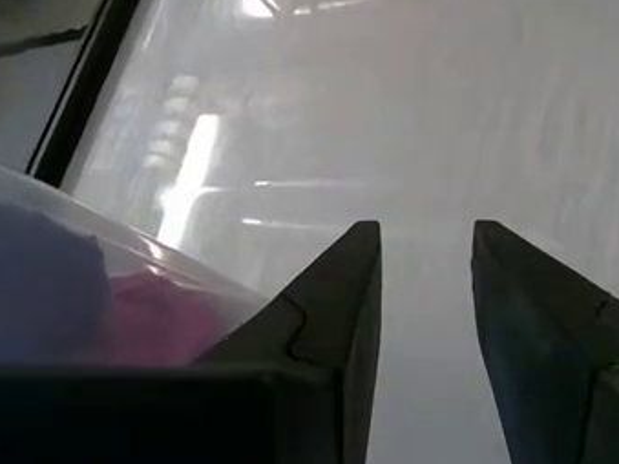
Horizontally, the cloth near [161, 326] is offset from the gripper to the left.
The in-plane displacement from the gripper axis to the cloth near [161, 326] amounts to 3 in left and 3 in down.
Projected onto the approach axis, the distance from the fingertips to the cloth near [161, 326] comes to 3 in.
